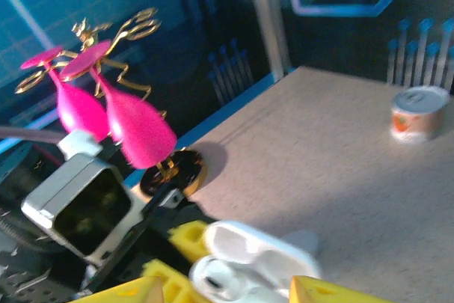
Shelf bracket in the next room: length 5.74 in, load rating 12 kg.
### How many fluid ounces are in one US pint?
16 fluid ounces.

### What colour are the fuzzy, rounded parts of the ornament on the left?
Bright pink.

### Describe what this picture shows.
A gripper with yellow parts is over an open white case on a speckled grey surface, with a pink and gold ornament on the left and a small can at the upper right.

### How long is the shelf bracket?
The shelf bracket is 5.74 in long.

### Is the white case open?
Yes, it's open.

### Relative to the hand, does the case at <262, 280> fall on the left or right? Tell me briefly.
From what I can see, right.

